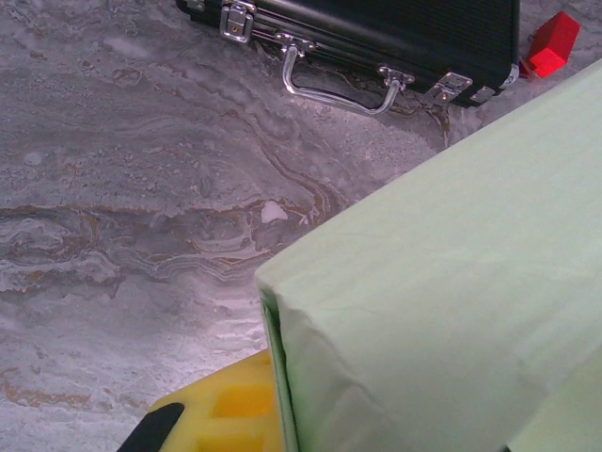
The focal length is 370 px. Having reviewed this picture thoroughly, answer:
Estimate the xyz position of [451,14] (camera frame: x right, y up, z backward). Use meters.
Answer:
(0.126, 0.182, -0.314)

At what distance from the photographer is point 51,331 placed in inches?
9.82

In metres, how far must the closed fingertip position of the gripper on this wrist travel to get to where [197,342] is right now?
0.204

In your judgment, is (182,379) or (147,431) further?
(182,379)

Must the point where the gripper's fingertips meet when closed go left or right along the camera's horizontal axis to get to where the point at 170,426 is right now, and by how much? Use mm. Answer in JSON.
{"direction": "left", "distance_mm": 22}

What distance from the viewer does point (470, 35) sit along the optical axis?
315 mm

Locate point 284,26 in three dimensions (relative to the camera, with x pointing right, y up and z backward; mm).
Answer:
(-17, 161, -295)

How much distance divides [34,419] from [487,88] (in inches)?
17.08

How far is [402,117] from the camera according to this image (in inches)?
14.07

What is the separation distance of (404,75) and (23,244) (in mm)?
328

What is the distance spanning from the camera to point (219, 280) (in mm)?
285

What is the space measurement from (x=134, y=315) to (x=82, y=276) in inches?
1.82

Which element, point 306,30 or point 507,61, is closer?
point 306,30

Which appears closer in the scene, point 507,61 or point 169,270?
point 169,270

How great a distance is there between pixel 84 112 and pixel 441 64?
0.961 feet

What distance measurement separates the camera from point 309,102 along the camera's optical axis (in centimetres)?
33.4

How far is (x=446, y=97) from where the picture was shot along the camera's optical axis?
13.35 inches

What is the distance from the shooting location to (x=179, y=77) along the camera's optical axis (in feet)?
1.003

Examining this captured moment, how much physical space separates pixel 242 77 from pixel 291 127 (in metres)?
0.061

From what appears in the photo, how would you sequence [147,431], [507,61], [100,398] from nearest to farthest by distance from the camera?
[147,431] < [100,398] < [507,61]

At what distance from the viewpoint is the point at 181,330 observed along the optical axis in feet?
0.890

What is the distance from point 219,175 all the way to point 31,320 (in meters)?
0.165

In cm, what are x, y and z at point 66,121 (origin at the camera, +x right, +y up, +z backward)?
(-18.1, 7.9, -27.6)

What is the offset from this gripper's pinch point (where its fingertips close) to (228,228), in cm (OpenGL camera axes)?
(-6.3, 3.4, -20.1)

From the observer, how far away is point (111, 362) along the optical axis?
256 millimetres

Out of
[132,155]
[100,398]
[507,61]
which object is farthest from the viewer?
[507,61]

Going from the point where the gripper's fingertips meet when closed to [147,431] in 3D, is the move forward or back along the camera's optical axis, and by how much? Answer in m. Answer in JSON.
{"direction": "back", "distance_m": 0.038}
